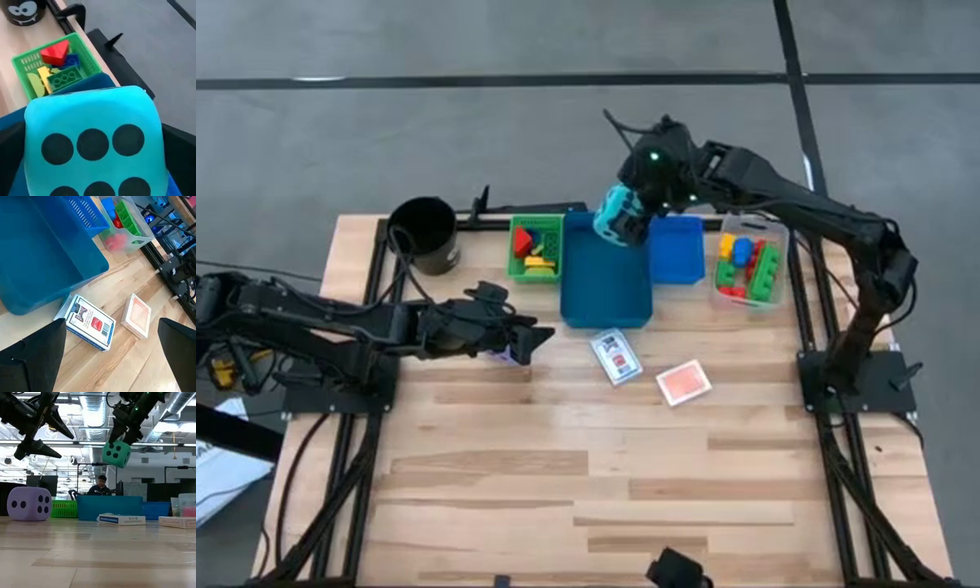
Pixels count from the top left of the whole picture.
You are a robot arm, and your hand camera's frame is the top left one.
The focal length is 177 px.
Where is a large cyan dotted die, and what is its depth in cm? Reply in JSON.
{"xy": [91, 142], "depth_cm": 9.2}
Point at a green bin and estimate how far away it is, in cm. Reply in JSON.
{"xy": [59, 65], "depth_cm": 37.8}
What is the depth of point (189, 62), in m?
1.453
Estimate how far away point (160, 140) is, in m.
0.094
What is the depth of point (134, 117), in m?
0.092
